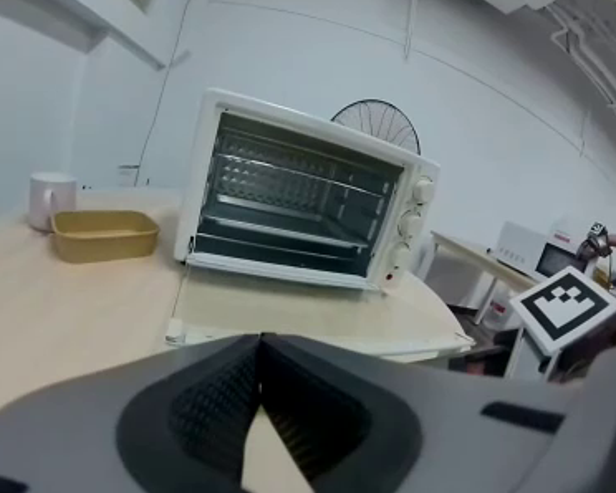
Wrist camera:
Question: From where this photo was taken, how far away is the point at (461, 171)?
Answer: Around 196.1 centimetres.

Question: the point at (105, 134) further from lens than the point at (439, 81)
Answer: No.

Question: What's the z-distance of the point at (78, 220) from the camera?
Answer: Looks like 29.9 centimetres.

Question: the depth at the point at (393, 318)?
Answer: That's 42.7 centimetres.

